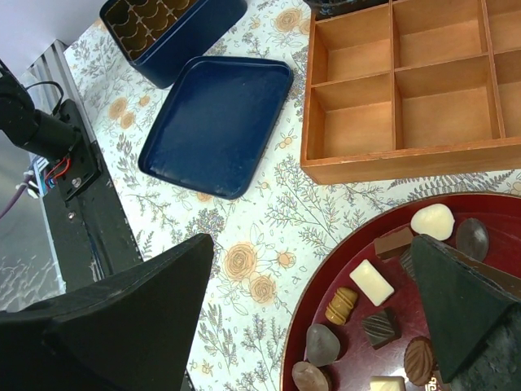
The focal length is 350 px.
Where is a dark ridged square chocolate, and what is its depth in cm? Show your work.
Position in the image: (380, 326)
Opposite edges: (367, 335), (396, 321)
Apparent size = √((396 − 367)² + (335 − 321)²) = 32 px
Physical size ≈ 2.7 cm
Distance from the camera = focal length × physical size / apparent size = 350 × 2.7 / 32 = 29.5 cm
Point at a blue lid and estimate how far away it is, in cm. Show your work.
Position in the image: (212, 126)
Opposite edges: (187, 187), (241, 58)
Apparent size = √((241 − 187)² + (187 − 58)²) = 140 px
Physical size ≈ 19.0 cm
Distance from the camera = focal length × physical size / apparent size = 350 × 19.0 / 140 = 47.5 cm
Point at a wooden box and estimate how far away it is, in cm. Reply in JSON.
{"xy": [460, 85], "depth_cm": 33.9}
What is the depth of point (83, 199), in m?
0.508
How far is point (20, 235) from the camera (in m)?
0.536
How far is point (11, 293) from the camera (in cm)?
49.9
